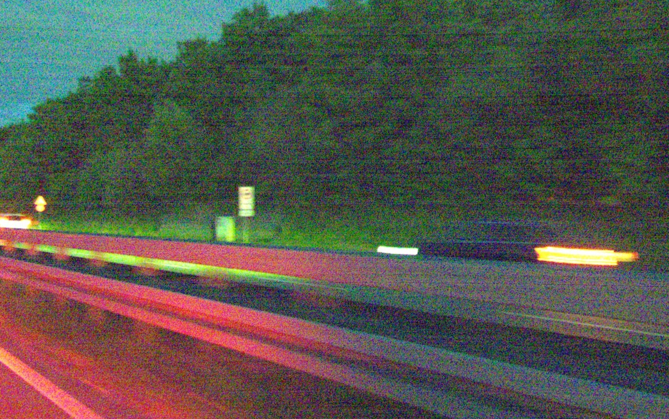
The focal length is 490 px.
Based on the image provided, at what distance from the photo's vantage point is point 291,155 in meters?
28.0

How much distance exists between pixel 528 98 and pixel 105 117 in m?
52.7

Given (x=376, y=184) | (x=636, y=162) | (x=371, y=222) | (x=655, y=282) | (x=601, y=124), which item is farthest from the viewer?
(x=376, y=184)

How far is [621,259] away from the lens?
7.85 metres

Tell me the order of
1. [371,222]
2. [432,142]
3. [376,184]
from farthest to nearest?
1. [376,184]
2. [371,222]
3. [432,142]

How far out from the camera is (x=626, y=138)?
16453 millimetres

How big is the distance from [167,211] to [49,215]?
810 inches

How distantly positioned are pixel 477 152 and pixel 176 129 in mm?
23283

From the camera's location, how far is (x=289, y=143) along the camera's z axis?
2813cm

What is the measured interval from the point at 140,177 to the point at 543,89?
31.5m

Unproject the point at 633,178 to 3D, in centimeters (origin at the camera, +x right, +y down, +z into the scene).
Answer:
(1003, -100, 1613)

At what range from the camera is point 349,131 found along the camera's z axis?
2592cm

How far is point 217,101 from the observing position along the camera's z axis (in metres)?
44.5

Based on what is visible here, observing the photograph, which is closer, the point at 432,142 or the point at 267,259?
the point at 267,259

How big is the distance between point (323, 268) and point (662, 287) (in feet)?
28.9

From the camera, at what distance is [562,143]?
19266mm

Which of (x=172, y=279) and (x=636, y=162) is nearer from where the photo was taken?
(x=172, y=279)

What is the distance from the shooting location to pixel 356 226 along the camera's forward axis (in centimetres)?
2467

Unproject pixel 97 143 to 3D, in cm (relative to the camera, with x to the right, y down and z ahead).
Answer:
(-2744, -746, 5822)

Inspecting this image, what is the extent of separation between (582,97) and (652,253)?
14.0 metres

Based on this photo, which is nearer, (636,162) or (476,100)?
(636,162)

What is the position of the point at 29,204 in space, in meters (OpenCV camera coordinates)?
(-33.69, -0.54, 56.04)

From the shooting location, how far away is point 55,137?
58.3 meters
